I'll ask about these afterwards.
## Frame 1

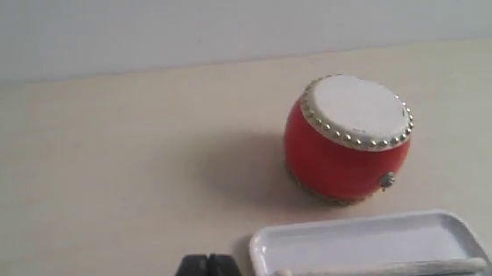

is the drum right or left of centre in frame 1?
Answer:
right
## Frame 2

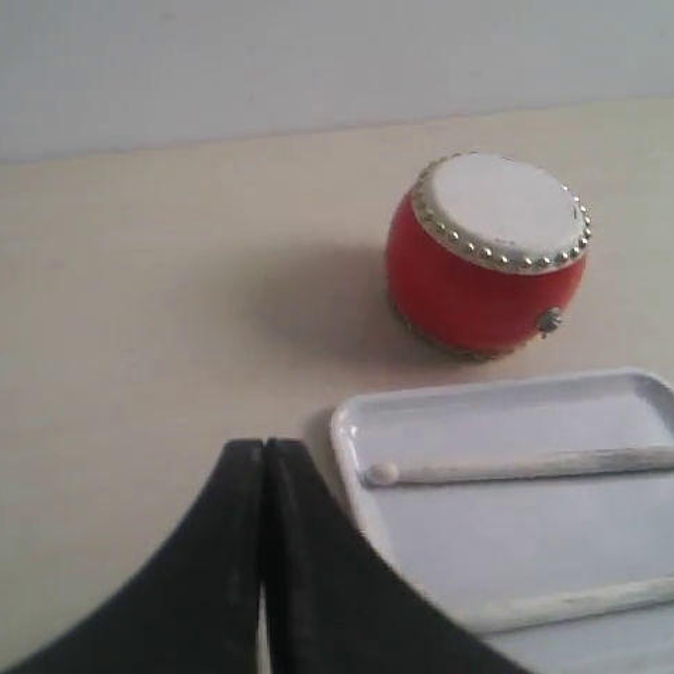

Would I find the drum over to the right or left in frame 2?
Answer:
right
